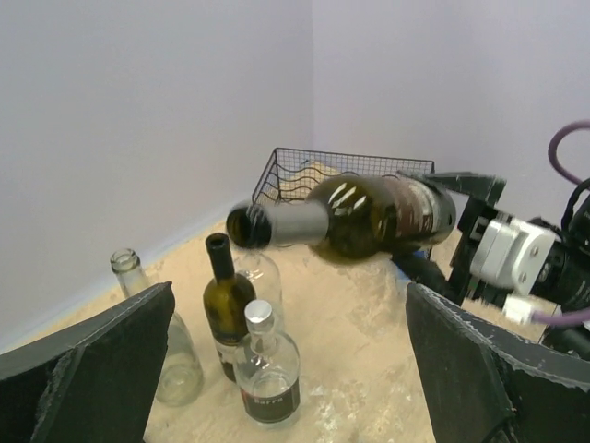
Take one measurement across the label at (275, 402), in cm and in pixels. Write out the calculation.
Physical size ≈ 7.8 cm
Opposite edges: (245, 409), (299, 398)
Size in pixels = √((299 - 245)² + (409 - 398)²) = 55 px
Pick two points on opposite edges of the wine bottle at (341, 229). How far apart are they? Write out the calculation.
Physical size ≈ 6.6 cm
Opposite edges: (341, 175), (341, 263)
Size in pixels = 263 - 175 = 88 px
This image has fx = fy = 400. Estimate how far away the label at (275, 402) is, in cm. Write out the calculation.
Distance = focal length × physical size / size in pixels = 400 × 7.8 / 55 = 56.7 cm
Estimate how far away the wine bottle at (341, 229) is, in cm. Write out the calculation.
Distance = focal length × physical size / size in pixels = 400 × 6.6 / 88 = 30.0 cm
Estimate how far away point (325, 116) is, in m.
1.110
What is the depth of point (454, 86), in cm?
82.1
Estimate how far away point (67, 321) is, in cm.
75.2
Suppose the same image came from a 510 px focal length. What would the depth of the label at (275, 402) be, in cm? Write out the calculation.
Distance = focal length × physical size / size in pixels = 510 × 7.8 / 55 = 72.3 cm
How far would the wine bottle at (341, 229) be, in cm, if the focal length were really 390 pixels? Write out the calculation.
Distance = focal length × physical size / size in pixels = 390 × 6.6 / 88 = 29.2 cm
